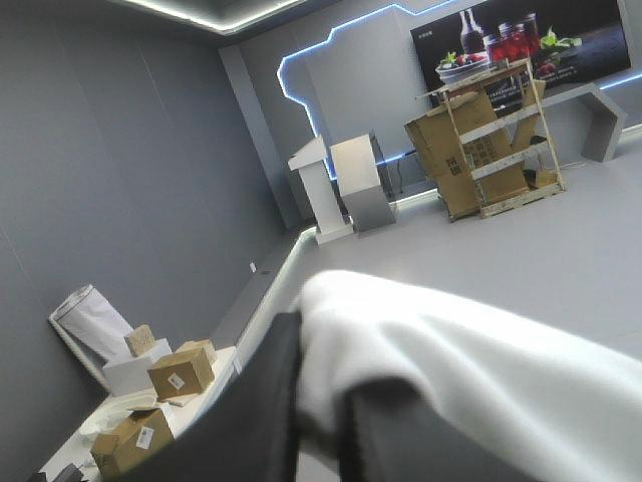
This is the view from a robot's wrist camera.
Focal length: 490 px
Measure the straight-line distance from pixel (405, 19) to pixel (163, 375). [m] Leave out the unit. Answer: 5.17
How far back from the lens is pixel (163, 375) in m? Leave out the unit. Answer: 2.16
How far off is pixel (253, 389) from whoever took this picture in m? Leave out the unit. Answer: 0.08
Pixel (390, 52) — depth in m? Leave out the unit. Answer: 6.10
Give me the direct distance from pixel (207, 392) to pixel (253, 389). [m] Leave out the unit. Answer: 2.23
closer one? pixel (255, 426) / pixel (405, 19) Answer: pixel (255, 426)
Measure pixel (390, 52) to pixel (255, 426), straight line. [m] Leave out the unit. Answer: 6.43
